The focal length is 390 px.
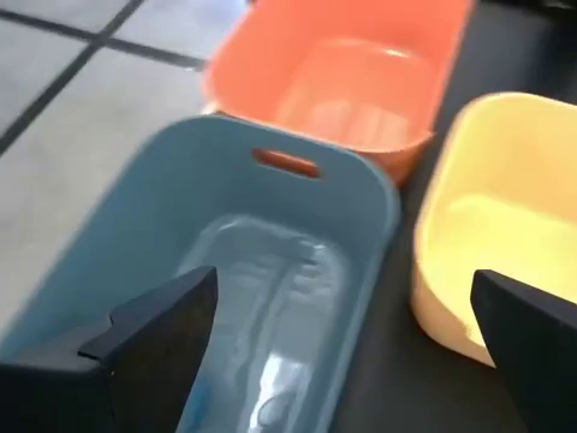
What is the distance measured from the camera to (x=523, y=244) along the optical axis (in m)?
0.343

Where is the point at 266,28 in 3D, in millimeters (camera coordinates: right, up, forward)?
(-21, 181, 377)

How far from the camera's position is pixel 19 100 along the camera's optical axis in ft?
5.591

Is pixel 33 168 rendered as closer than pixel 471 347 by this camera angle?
No

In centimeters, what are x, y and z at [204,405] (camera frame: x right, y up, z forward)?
(-6.5, -14.8, 30.5)

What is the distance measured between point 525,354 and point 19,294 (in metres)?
1.502

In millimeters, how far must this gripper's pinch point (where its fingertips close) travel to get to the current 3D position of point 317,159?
182

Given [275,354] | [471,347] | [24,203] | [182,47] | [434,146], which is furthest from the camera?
[182,47]

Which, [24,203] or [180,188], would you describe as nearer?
[180,188]

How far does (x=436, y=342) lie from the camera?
0.307m

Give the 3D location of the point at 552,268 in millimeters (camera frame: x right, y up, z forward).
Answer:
(235, -47, 330)

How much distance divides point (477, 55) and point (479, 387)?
15.31 inches

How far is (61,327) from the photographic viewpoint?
0.257 m

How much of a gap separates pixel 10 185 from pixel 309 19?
146.5 centimetres

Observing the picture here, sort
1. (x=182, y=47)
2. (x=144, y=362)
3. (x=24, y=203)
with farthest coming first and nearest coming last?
(x=182, y=47) → (x=24, y=203) → (x=144, y=362)

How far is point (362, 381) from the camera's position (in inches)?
11.87

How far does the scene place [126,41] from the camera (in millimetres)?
1844

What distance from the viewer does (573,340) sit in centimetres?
6.7

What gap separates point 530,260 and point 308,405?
9.14 inches

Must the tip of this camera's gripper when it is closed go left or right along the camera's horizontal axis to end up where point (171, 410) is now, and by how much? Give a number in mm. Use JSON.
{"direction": "left", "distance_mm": 41}

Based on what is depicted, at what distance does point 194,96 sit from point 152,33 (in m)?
0.499

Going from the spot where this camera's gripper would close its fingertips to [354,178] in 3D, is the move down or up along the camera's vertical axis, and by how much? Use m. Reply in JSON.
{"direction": "up", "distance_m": 0.047}

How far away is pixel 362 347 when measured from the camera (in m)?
0.314

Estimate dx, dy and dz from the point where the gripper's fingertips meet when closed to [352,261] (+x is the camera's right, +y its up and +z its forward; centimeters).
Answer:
(4.1, -2.0, 23.7)

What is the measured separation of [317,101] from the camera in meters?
0.449

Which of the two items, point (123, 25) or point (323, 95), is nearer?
point (323, 95)

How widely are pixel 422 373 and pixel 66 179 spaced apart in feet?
4.965
